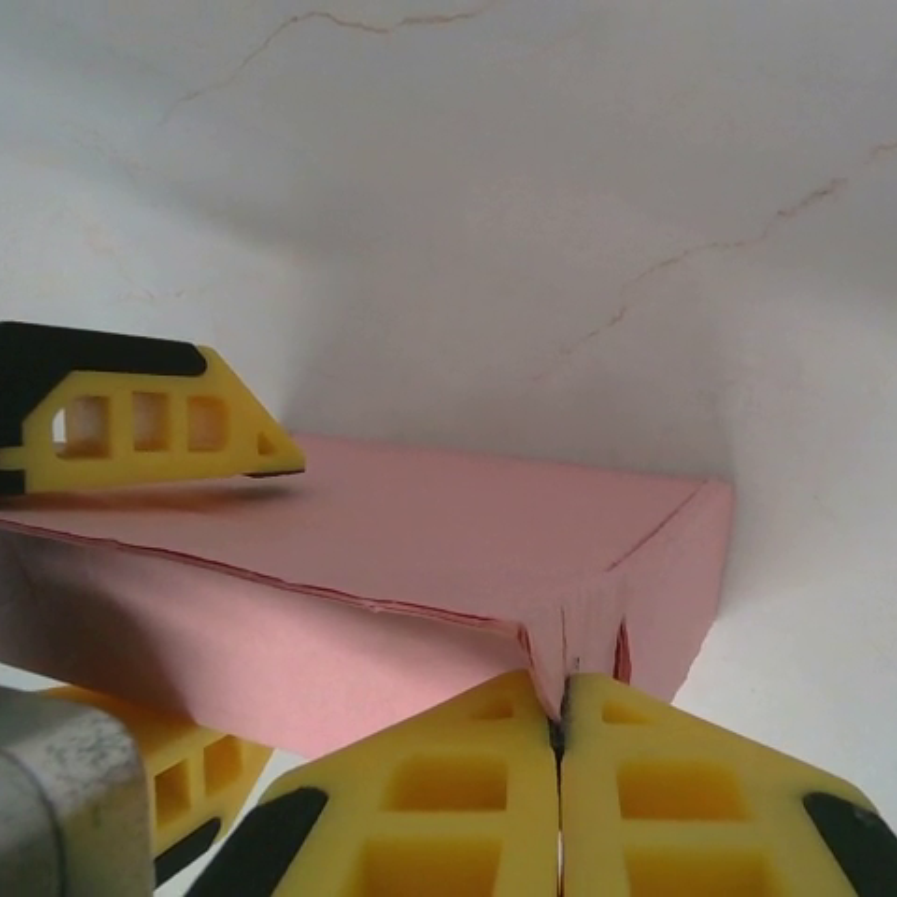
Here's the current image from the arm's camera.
Prompt: Along the approach direction, how far is the pink card past the fingertips?
Response: In the pointing direction, the distance still to close between the jaws and the pink card is 2.0 centimeters.

Prompt: The pink card sideways from the fingers: how far?
Response: Relative to the jaws, the side-to-side position of the pink card is 3.9 centimeters to the left.

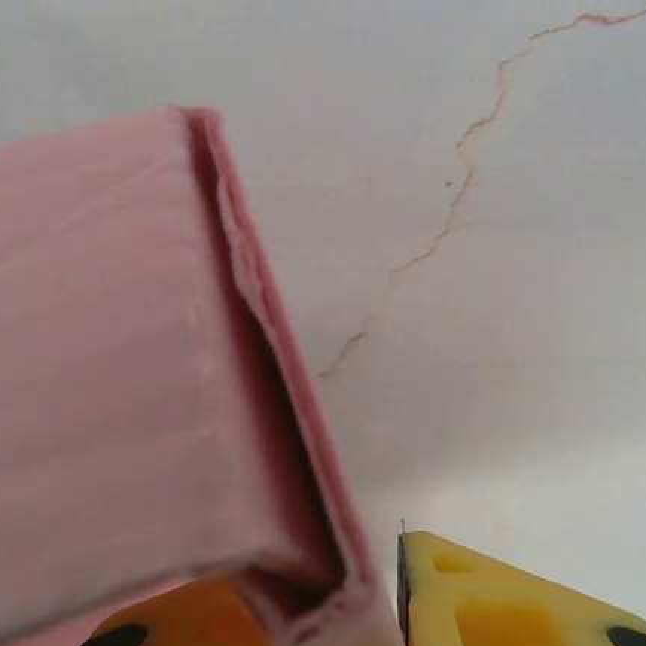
Prompt: Along the approach direction, how far is the thin crack at (594, 20) past the fingertips?
Response: In the pointing direction, the distance still to close between the jaws and the thin crack at (594, 20) is 9.5 centimeters.

Prompt: The thin crack at (594, 20) sideways from the fingers: how far?
Response: Relative to the jaws, the side-to-side position of the thin crack at (594, 20) is 5.3 centimeters to the right.

